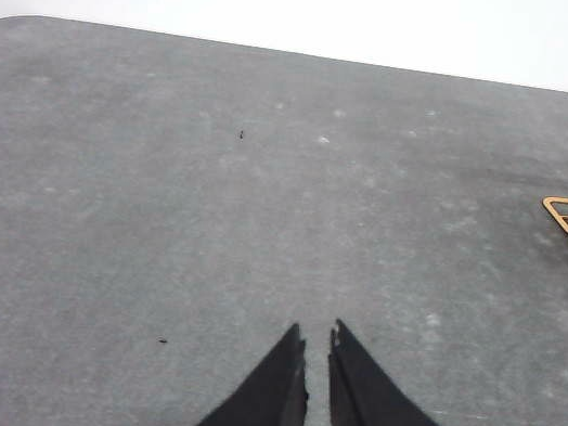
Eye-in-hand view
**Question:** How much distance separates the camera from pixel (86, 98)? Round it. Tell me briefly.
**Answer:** About 0.49 m.

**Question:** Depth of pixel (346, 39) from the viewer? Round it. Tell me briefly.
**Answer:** 0.68 m, roughly.

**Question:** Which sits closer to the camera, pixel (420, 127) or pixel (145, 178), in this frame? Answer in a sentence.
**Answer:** The closer one is pixel (145, 178).

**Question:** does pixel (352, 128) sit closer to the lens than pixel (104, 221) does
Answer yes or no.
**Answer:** No

